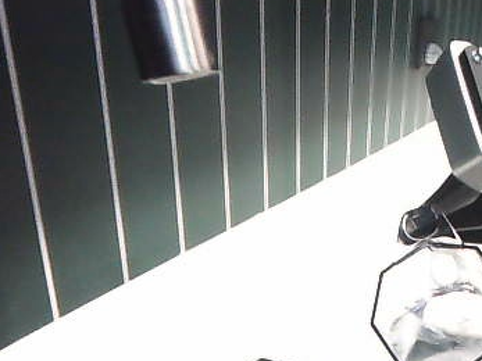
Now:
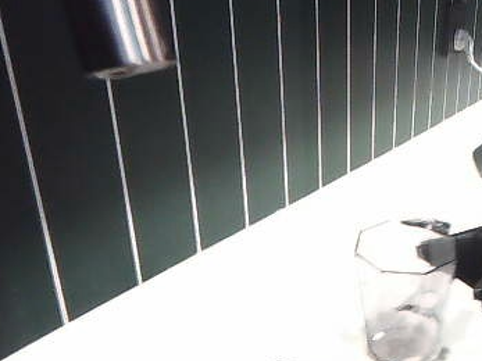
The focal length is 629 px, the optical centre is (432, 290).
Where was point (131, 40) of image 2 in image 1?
[183, 51]
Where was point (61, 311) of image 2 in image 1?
[52, 308]
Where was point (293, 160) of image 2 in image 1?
[274, 166]
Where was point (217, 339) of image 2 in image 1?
[201, 337]
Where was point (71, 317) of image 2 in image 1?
[61, 313]
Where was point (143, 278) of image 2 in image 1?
[130, 277]
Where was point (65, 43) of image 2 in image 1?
[65, 50]
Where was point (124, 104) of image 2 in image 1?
[117, 109]
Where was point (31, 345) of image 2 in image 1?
[23, 339]
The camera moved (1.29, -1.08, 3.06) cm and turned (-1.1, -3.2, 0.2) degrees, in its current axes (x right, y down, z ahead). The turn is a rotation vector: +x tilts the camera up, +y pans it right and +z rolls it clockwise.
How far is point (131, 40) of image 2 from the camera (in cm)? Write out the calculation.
In image 1: (183, 51)
Lens distortion: small
Without the rotation = (183, 51) rotated by (1.1, 3.2, -0.2) degrees = (220, 43)
Shift in x = 220 − 131 = 89 px
Pixels from centre = 220 − 432 = -212 px
Depth = (focal length × move right − pixels from centre × move ahead) ÷ shift = (629 × 1.29 − (-212) × 3.06) ÷ 89 = (811.41 − (-648.72)) ÷ 89 = 1460.13 ÷ 89 = 16.4 cm
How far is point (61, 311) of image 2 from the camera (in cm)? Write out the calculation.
In image 1: (52, 308)
Lens distortion: small
Without the rotation = (52, 308) rotated by (1.1, 3.2, -0.2) degrees = (99, 297)
Shift in x = 99 − 61 = 38 px
Pixels from centre = 99 − 432 = -333 px
Depth = (focal length × move right − pixels from centre × move ahead) ÷ shift = (629 × 1.29 − (-333) × 3.06) ÷ 38 = (811.41 − (-1018.98)) ÷ 38 = 1830.39 ÷ 38 = 48.2 cm
